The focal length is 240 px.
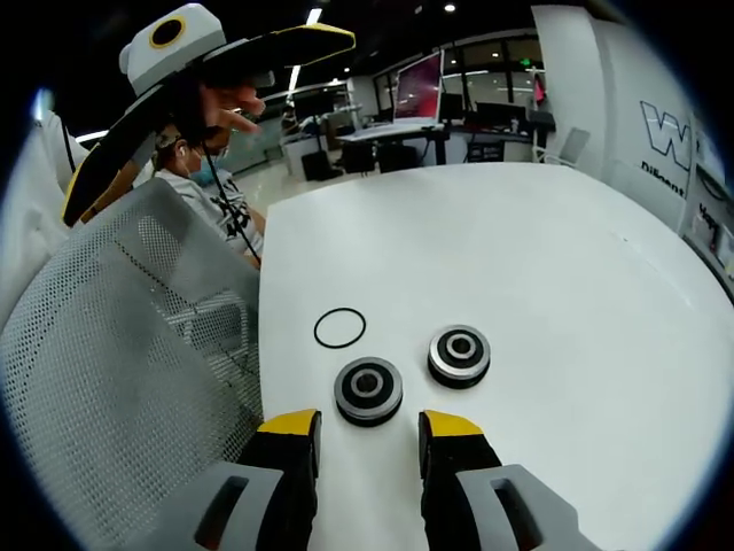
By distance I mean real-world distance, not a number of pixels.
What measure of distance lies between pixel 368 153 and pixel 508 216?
3.274m

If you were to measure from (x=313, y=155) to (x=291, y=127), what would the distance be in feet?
2.468

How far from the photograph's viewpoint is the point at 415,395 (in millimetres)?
147

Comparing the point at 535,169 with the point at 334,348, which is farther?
the point at 535,169

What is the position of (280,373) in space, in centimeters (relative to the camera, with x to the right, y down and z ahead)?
(-6.9, 6.2, 17.2)

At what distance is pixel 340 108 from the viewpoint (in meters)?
3.062

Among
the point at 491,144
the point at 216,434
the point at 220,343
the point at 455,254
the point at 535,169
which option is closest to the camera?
the point at 216,434

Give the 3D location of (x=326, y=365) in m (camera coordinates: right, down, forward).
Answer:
(-0.033, 0.054, 0.173)

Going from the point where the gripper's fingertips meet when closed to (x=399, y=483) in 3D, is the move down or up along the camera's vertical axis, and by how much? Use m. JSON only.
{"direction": "down", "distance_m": 0.046}

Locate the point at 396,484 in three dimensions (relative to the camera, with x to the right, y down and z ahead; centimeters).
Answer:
(1.5, 10.8, 10.5)

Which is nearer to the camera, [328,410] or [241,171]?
[328,410]

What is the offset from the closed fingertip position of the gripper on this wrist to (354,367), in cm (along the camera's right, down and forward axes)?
(-1.4, -1.4, 2.3)

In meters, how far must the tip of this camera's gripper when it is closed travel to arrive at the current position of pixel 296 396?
0.065

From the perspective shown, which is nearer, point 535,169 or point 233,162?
point 535,169

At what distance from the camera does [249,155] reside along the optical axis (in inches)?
159.90

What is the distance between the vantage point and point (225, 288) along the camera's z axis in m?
0.237

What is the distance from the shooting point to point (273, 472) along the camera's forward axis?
0.178 feet

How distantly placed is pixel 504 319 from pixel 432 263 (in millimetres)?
98

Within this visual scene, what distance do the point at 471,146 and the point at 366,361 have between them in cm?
212.2

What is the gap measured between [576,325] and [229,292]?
1.167 feet

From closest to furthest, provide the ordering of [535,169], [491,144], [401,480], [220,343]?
[401,480] → [220,343] → [535,169] → [491,144]

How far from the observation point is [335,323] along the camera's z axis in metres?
0.204

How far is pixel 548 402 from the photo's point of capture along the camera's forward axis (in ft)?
0.395

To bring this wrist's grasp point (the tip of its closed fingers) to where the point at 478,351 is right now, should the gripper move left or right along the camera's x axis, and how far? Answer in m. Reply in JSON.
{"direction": "right", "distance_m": 0.066}

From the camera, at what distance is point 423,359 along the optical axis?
6.56 inches

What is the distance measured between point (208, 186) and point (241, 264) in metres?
0.501

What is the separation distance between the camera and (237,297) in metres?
0.252
